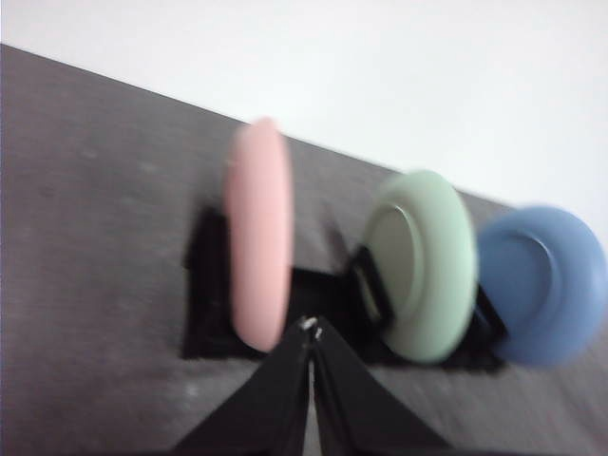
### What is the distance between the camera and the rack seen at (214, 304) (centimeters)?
33.7 cm

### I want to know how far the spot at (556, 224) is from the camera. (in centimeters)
48.1 cm

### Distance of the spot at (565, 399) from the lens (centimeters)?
59.5 cm

